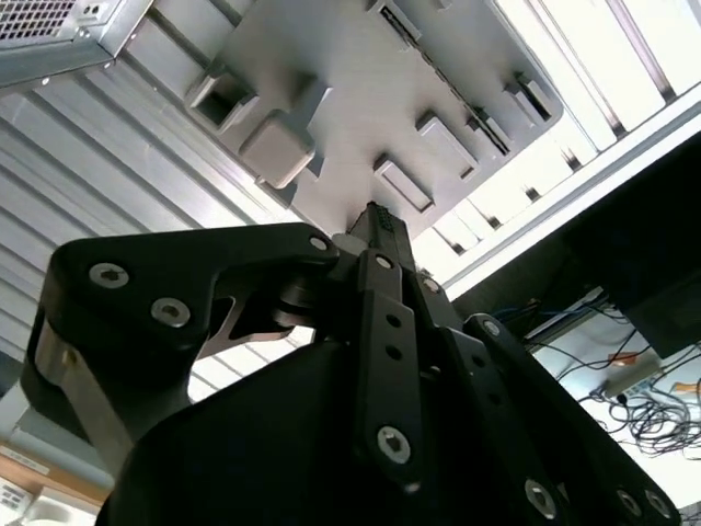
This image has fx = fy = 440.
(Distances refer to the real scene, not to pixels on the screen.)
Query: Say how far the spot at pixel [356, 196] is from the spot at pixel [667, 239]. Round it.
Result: around 1.02 m
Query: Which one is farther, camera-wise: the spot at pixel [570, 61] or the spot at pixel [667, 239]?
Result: the spot at pixel [667, 239]
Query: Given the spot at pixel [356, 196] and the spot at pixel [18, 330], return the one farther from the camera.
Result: the spot at pixel [18, 330]
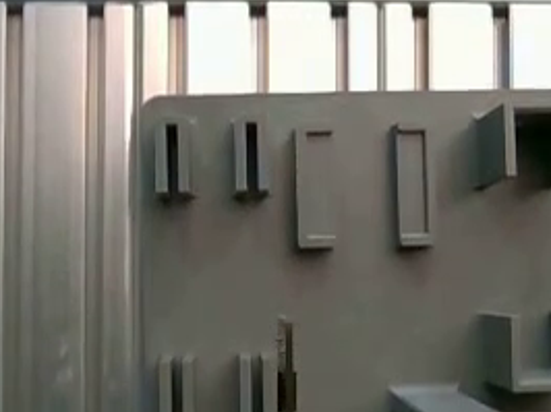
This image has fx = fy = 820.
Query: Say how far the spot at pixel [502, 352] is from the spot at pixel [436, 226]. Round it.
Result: around 0.07 m
